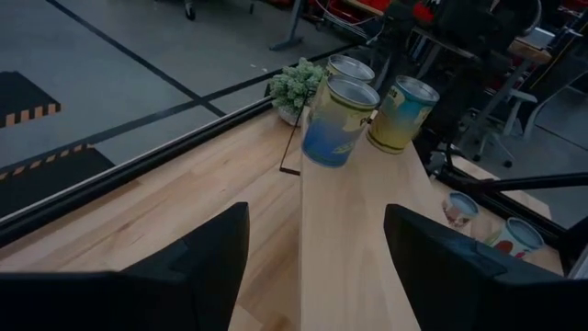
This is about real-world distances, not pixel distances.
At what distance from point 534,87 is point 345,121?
10.941 feet

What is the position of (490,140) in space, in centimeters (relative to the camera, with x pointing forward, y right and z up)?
(304.4, 200.2, 29.4)

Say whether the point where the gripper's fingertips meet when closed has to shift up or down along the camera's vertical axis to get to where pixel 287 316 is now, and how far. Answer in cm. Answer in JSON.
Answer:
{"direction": "down", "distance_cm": 17.1}

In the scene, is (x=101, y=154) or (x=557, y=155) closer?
(x=101, y=154)

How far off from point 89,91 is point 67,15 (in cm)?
136.1

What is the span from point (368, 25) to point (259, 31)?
4.663ft

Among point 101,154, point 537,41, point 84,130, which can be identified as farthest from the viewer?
point 537,41

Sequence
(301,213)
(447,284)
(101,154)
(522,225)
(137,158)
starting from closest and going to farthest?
(447,284) < (301,213) < (137,158) < (522,225) < (101,154)

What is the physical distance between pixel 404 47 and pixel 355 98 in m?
0.16

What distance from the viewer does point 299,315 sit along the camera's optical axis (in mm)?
239

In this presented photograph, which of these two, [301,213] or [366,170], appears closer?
[301,213]

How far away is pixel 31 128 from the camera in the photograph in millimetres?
1639

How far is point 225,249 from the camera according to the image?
78 millimetres

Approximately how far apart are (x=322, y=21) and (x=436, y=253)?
17.079 feet

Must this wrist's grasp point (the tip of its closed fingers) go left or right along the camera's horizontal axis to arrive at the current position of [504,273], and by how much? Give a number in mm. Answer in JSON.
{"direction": "right", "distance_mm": 32}

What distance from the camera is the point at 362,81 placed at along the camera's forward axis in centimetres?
38.3

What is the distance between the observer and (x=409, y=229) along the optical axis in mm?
88

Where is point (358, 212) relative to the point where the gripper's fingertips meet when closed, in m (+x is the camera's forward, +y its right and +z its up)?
(0.236, 0.063, -0.032)

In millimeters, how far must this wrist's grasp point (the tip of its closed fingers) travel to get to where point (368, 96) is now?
280

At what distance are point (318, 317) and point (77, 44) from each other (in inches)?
120.53

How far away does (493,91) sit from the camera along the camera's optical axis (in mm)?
2647

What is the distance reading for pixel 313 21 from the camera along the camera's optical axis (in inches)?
185.94

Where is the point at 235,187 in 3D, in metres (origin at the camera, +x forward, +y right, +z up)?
(0.523, -0.106, -0.032)

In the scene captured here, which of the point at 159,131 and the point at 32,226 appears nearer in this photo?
the point at 32,226

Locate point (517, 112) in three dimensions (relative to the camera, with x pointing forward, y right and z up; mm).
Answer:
(2728, 2054, 519)

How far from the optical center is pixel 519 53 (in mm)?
2182

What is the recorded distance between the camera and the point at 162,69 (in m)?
2.53
